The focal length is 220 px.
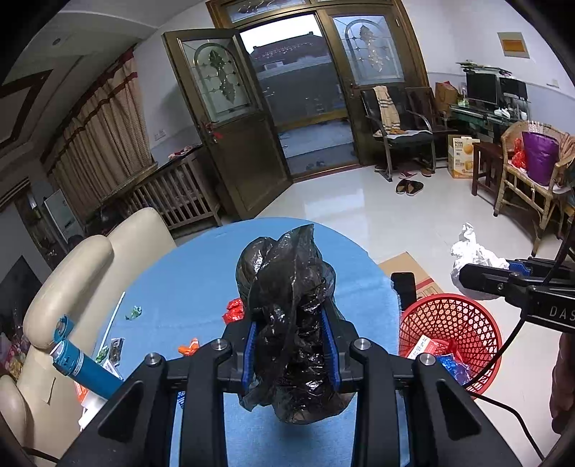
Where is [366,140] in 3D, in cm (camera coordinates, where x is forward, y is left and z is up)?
(233.1, -95.6, 127.4)

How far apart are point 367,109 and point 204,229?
2.272 m

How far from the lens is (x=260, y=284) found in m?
0.094

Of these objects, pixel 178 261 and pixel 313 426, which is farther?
pixel 178 261

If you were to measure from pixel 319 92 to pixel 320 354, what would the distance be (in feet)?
9.244

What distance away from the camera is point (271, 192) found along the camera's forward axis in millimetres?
2431

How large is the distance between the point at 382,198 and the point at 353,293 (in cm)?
168.8

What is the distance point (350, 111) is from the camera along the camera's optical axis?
2150mm

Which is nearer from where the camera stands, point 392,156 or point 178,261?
point 178,261

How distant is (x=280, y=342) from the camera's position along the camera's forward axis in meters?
0.088

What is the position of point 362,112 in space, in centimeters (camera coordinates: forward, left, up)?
(211.5, -87.5, 153.5)

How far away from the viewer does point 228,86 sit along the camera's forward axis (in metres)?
1.697

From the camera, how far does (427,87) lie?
5.525 feet

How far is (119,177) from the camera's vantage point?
246.0cm

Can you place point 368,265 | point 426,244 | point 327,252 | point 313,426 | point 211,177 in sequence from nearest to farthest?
point 313,426
point 368,265
point 327,252
point 426,244
point 211,177

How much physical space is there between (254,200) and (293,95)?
1399 millimetres

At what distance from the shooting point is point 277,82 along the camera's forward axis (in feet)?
6.925
